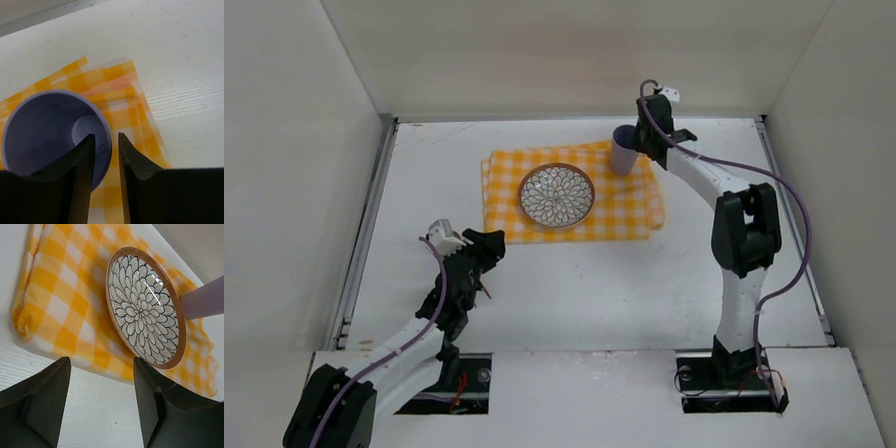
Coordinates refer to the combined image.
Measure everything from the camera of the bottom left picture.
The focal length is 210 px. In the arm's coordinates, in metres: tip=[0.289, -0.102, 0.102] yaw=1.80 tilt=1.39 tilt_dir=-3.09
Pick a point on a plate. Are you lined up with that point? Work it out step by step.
Plate: pixel (144, 306)
Going straight down, the gripper lands at: (40, 385)
Error right in the picture ≈ 0.165 m
Error up in the picture ≈ 0.161 m
Picture right, in the arm's axes = (cos(yaw), sin(yaw)) = (cos(1.80), sin(1.80)) = (-0.227, 0.974)
Picture up, in the arm's axes = (-sin(yaw), cos(yaw)) = (-0.974, -0.227)
Move = error right * picture right + error up * picture up = 0.165 * (-0.227, 0.974) + 0.161 * (-0.974, -0.227) = (-0.194, 0.124) m
Target = tip + move = (0.289, -0.102) + (-0.194, 0.124) = (0.095, 0.022) m
Length of the move = sqrt((-0.194)^2 + 0.124^2) = 0.230 m
Lined up (within 0.02 m)? 0.230 >= 0.02, so no
